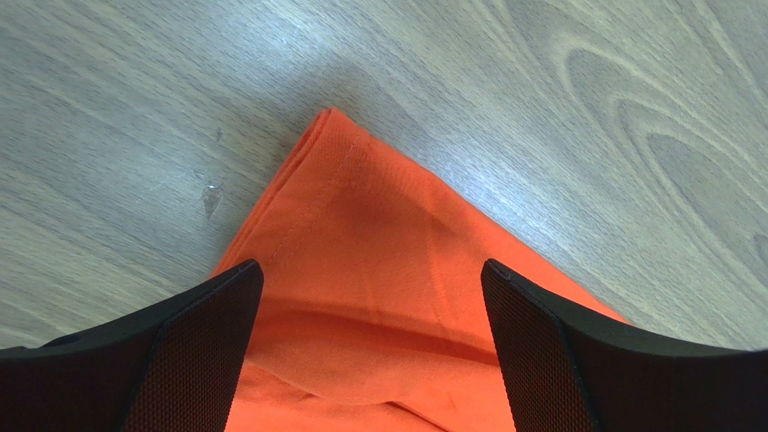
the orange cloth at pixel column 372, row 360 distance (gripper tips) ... 2.2 in
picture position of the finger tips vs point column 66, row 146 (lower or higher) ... lower
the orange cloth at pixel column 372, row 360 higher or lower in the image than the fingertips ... lower
